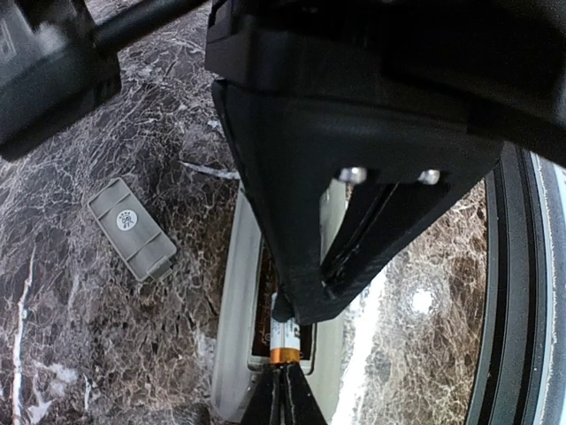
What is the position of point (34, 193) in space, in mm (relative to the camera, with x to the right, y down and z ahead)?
(-144, -12, 142)

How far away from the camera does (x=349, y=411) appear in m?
0.110

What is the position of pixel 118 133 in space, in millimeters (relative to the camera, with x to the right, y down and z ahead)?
(-95, -48, 162)

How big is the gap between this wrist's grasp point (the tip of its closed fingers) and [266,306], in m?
0.026

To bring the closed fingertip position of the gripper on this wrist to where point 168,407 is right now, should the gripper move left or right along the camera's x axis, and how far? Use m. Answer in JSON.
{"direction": "left", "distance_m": 0.048}

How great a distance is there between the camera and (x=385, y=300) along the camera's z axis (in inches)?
5.21

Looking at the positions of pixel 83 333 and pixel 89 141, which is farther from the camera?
pixel 89 141

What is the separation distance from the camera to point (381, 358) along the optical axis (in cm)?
12.1

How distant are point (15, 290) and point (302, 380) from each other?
0.502ft

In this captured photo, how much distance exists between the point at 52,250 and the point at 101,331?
0.053 meters

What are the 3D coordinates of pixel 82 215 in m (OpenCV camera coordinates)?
(-0.102, 0.001, 0.139)

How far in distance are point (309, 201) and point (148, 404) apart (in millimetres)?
116

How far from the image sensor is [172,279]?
0.427 ft

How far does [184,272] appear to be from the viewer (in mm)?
132

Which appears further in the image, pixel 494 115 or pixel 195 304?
pixel 195 304

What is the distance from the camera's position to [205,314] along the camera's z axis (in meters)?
0.125

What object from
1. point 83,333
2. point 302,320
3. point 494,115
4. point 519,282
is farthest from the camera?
point 519,282

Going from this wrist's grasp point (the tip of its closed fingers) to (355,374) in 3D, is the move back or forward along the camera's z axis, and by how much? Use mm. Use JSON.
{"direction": "forward", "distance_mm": 25}

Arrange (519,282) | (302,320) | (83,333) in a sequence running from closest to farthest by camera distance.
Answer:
(302,320), (83,333), (519,282)

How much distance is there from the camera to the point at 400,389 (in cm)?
11.5

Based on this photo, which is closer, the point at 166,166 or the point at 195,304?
the point at 195,304

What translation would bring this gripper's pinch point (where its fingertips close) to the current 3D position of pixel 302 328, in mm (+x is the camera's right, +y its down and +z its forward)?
(7, -13, 11)

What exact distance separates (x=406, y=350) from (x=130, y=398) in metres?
0.127

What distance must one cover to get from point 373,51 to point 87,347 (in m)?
0.152

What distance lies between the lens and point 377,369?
4.67 inches

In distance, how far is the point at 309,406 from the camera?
0.065 metres

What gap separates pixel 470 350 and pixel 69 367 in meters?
0.198
